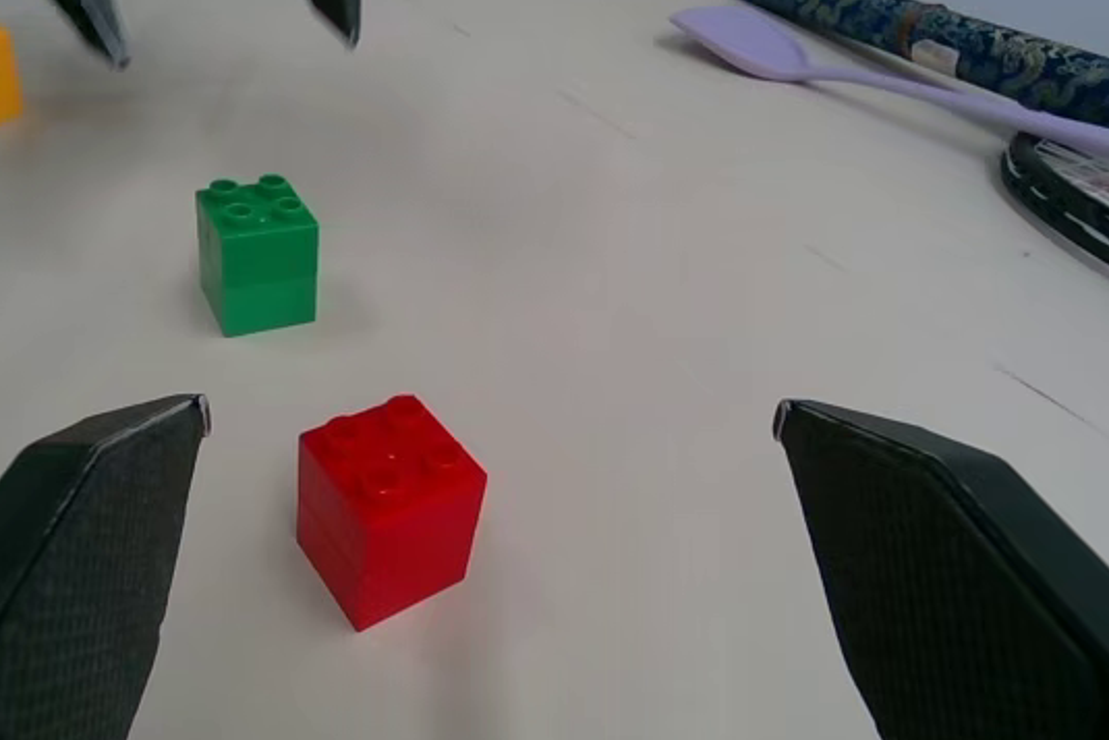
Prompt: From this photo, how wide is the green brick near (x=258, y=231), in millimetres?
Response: It measures about 37mm.

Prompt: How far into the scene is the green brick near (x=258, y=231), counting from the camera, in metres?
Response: Around 0.238m.

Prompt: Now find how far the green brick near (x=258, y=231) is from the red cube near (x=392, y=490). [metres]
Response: Somewhere around 0.108m.

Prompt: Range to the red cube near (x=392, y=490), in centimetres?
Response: Estimated at 16.3cm.

